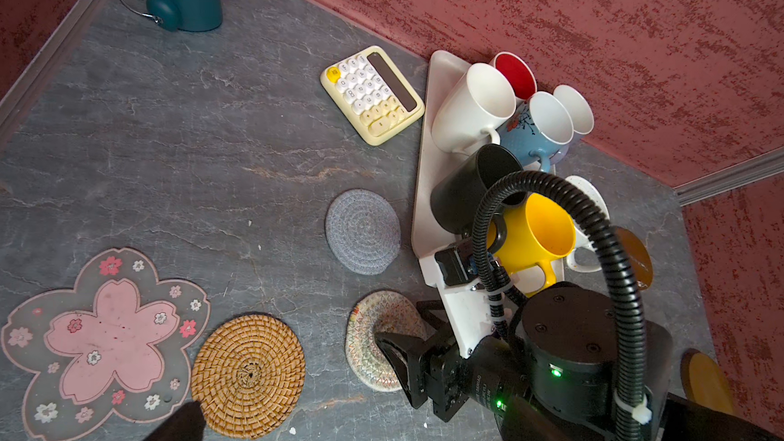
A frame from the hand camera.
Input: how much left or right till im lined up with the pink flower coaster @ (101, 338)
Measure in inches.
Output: left: 8.9 in
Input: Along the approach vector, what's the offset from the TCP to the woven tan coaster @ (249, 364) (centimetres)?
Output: 16.5 cm
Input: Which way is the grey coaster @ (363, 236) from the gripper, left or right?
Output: right
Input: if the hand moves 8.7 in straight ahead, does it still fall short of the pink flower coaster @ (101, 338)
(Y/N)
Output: N
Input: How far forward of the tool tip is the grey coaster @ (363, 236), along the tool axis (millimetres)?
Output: 294 mm
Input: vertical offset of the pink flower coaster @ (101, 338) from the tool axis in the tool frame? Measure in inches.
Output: down: 4.3 in
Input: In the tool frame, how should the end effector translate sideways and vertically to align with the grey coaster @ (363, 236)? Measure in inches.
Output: right: 0.7 in, down: 3.3 in
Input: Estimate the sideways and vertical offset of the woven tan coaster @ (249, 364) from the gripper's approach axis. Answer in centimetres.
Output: left: 10.2 cm, down: 15.4 cm
